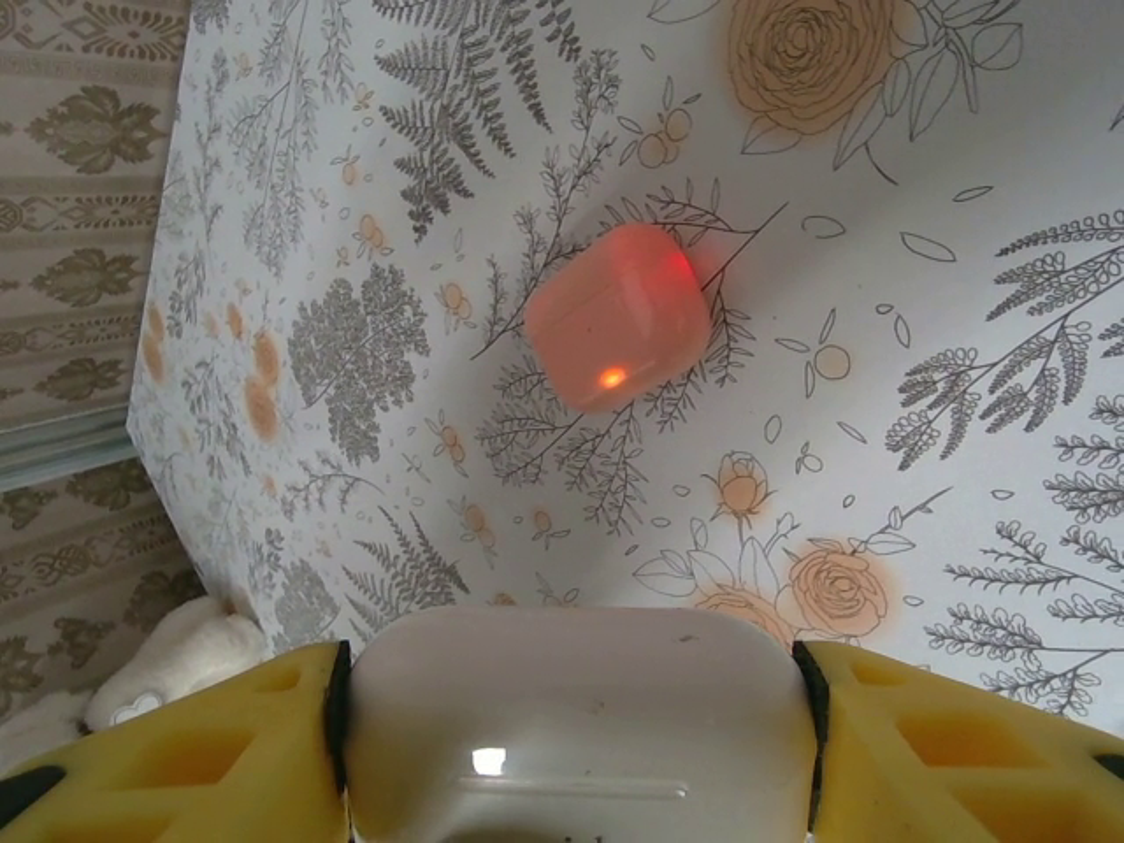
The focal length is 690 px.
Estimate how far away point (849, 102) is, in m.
0.156
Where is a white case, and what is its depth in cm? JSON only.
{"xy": [580, 747], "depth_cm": 7.4}
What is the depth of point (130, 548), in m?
0.652
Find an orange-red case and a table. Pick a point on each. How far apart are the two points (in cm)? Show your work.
Orange-red case: pixel (615, 317), depth ≈ 19.0 cm
Table: pixel (984, 439), depth ≈ 15.6 cm
Offset across the image ≈ 8.9 cm
Depth offset = 19.0 − 15.6 = 3.4 cm
Total distance = √(offset across the image² + depth offset²) = √(8.9² + 3.4²) = 9.5 cm
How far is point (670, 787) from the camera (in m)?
0.075
